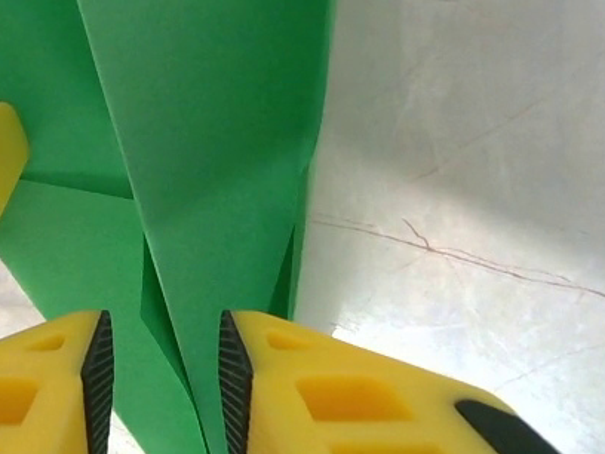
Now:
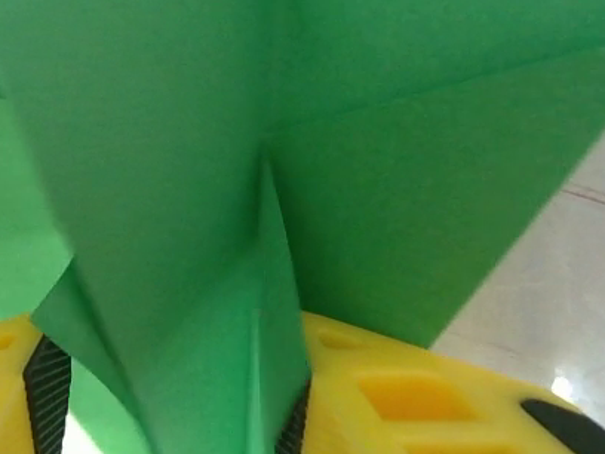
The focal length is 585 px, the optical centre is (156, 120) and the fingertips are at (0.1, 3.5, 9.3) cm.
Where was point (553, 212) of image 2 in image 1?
[462, 273]
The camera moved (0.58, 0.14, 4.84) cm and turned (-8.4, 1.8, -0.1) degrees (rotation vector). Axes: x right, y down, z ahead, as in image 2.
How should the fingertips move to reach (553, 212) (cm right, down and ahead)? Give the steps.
Same point in image 1: (462, 273)
Lens distortion: small
With the camera's turn undone = (462, 273) rotated by (8.4, -1.8, 0.1) degrees = (431, 183)
Parallax in x = 431 - 553 = -122 px
Pixels from centre = 431 - 156 = 275 px
Depth = (focal length · move right - pixels from centre · move ahead) / parallax = (585 · 0.58 - 275 · 4.84) / (-122) = (339.3 - 1331) / (-122) = -991.7 / (-122) = 8.1 cm
Right of the camera = (x - centre x) · depth / focal length = (553 - 156) · 8.1 / 585 = 5.5 cm
Down from the camera = (y - centre y) · depth / focal length = (212 - 120) · 8.1 / 585 = 1.3 cm
Offset = (right, down, depth) - fingertips = (5.5, 1.3, 8.1) - (0.1, 3.5, 9.3) = (5.4, -2.2, -1.2) cm
Between the fingers? no
